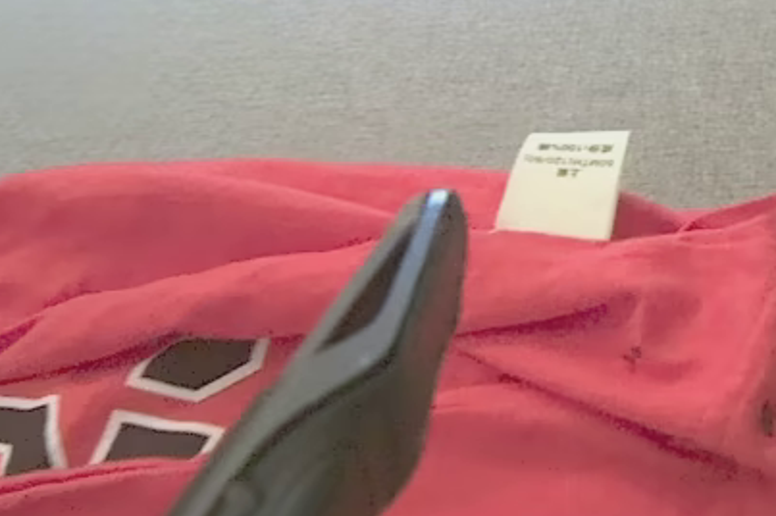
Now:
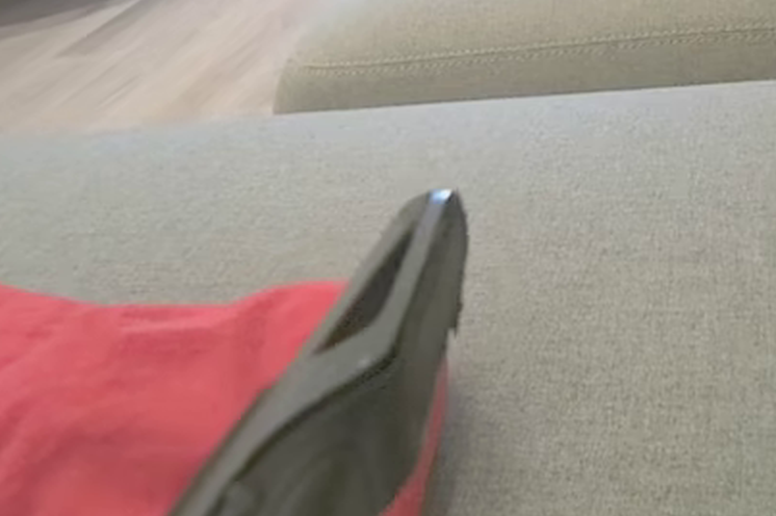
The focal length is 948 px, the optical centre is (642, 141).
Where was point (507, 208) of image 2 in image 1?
[403, 43]
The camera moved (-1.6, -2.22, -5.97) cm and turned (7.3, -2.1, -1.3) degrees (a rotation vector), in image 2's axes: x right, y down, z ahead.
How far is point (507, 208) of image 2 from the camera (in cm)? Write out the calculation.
In image 1: (403, 43)
Lens distortion: small
Without the rotation = (403, 43) rotated by (-7.3, 2.1, 1.3) degrees = (442, 160)
Shift in x = 442 − 507 = -65 px
Pixels from centre = 442 − 642 = -200 px
Depth = (focal length × move right − pixels from centre × move ahead) / shift = (948 × (-1.6) − (-200) × (-5.97)) / (-65) = (-1516.8 − 1194) / (-65) = -2710.8 / (-65) = 41.7 cm
